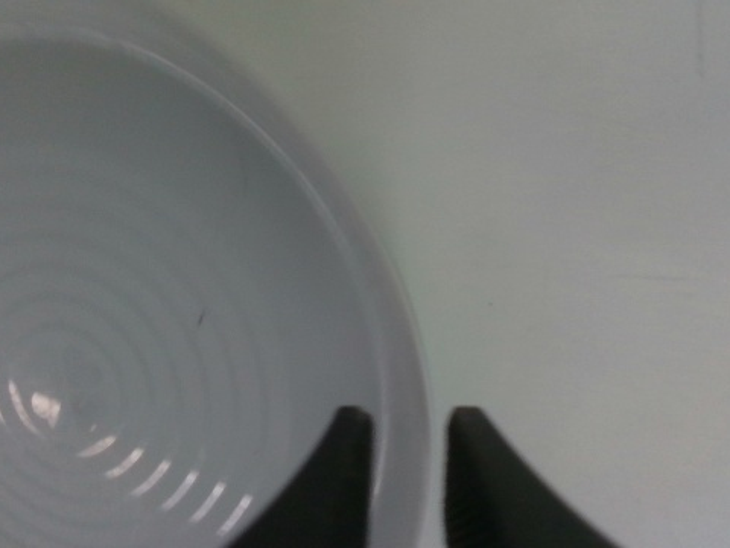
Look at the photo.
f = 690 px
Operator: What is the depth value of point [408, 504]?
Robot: 18.4cm.
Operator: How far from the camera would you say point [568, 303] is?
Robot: 16.7cm.
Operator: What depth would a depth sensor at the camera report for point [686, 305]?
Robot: 15.5cm.
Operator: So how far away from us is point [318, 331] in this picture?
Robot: 18.1cm.
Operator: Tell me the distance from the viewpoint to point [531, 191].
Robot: 16.4cm.
